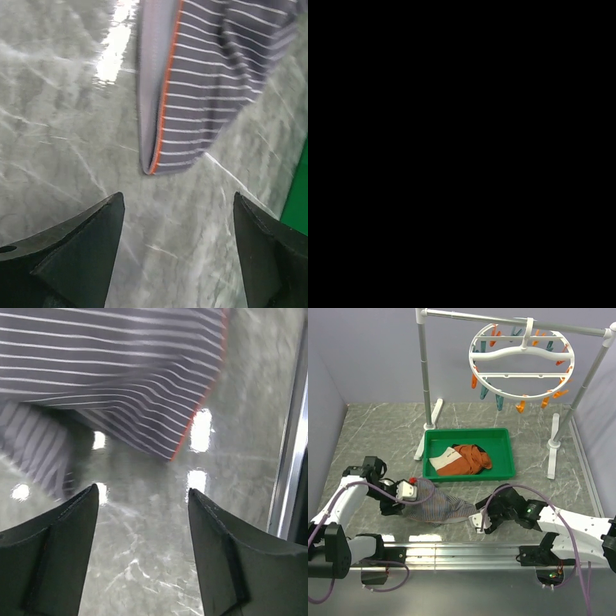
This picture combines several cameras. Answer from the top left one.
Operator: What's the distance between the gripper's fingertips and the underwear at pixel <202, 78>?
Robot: The underwear at pixel <202, 78> sits 7.7 centimetres from the gripper's fingertips.
